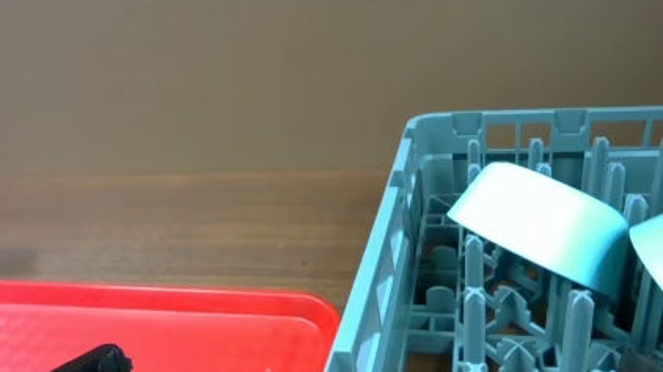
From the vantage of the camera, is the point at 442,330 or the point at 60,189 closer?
the point at 442,330

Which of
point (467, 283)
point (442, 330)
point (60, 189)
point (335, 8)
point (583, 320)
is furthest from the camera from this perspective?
point (60, 189)

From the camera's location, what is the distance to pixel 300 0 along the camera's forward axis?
1.927ft

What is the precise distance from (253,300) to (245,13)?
0.355m

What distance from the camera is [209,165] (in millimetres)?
706

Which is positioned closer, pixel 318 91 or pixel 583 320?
pixel 583 320

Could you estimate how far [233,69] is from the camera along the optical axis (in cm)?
64.2

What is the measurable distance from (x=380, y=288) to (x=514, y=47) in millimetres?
387

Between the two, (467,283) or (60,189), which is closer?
(467,283)

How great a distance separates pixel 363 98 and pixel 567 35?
241 millimetres

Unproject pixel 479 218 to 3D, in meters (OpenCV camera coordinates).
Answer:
(0.091, 0.020, 0.306)

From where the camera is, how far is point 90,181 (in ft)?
2.400

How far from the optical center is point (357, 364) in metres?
0.230

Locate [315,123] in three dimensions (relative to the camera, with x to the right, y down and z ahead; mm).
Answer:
(-19, -79, 647)

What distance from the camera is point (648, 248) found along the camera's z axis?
246mm

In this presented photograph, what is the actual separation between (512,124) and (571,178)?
7.8cm

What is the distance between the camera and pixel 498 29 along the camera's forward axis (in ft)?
1.809

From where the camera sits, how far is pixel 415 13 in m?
0.565

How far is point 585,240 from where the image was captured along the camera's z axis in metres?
0.281

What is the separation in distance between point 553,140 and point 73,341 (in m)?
0.452

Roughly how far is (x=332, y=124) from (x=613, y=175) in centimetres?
35.5

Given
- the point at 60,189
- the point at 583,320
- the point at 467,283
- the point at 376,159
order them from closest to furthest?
the point at 583,320 < the point at 467,283 < the point at 376,159 < the point at 60,189

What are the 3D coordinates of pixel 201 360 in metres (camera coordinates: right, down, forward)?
(-0.092, 0.126, 0.375)
